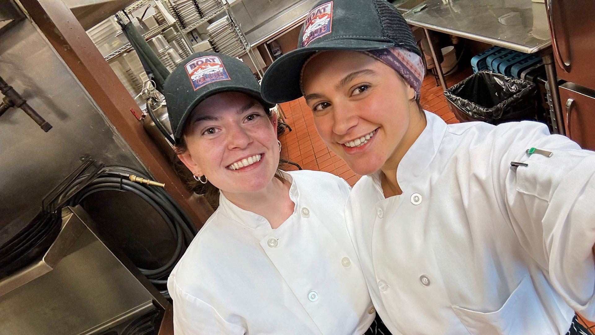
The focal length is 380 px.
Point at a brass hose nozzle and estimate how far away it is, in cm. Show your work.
Location: (145, 181)
Edges: (128, 177), (165, 186)
Apparent size = sqrt((165 - 128)^2 + (186 - 177)^2) = 38 px
True size: about 13.4 cm
Depth = focal length * true size / apparent size = 380 * 13.4 / 38 = 134.0 cm
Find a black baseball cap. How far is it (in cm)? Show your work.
Location: (206, 84)
Edges: (165, 100), (250, 69)
Apparent size = sqrt((250 - 165)^2 + (100 - 69)^2) = 90 px
True size: about 20.2 cm
Depth = focal length * true size / apparent size = 380 * 20.2 / 90 = 85.3 cm
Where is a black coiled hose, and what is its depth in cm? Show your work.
Location: (153, 199)
Edges: (82, 175), (185, 248)
Apparent size = sqrt((185 - 82)^2 + (248 - 175)^2) = 126 px
True size: about 46.9 cm
Depth = focal length * true size / apparent size = 380 * 46.9 / 126 = 141.4 cm
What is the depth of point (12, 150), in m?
1.195
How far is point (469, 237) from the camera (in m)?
0.682
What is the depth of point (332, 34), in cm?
68.8
